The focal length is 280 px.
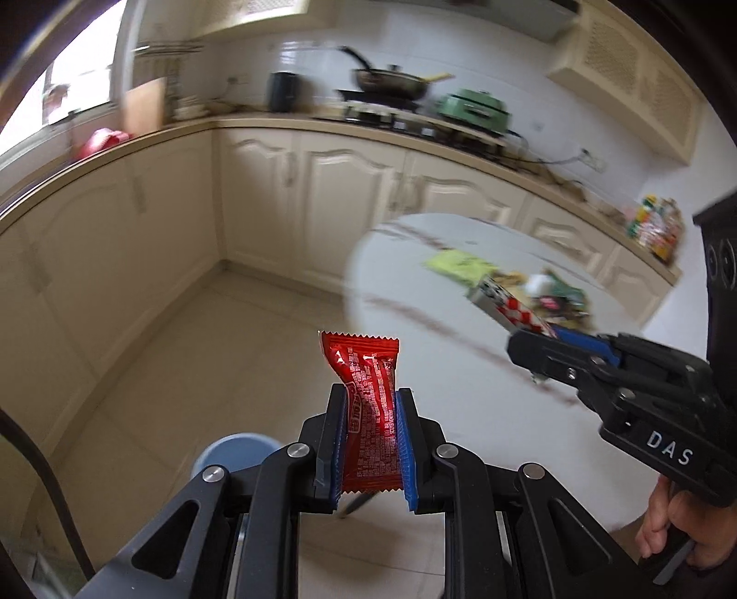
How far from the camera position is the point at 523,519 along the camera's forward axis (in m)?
0.052

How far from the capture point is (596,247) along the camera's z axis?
2.591ft

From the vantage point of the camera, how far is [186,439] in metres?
0.760

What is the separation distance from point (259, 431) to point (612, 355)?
943mm

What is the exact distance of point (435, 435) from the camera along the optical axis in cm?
8.5

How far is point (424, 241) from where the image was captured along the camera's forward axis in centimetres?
44.4

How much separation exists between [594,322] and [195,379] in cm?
118.5

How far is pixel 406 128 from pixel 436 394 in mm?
999

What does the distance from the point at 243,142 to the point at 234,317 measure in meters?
0.745

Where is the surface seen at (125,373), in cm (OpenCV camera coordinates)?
(-98.4, 19.6, 83.6)

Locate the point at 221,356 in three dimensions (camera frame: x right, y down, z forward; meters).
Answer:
(-0.587, 0.127, 1.018)

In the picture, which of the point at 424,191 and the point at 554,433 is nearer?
the point at 554,433

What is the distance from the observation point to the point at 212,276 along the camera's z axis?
1286 millimetres

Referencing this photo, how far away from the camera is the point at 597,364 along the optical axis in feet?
0.384

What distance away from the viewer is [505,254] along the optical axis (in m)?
0.482

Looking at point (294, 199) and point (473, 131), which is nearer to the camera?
point (473, 131)

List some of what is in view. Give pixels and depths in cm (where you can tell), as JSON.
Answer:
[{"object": "pale blue round container", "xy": [235, 454]}, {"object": "red snack wrapper", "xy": [369, 415], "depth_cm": 11.0}]

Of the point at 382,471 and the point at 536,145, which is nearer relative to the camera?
the point at 382,471
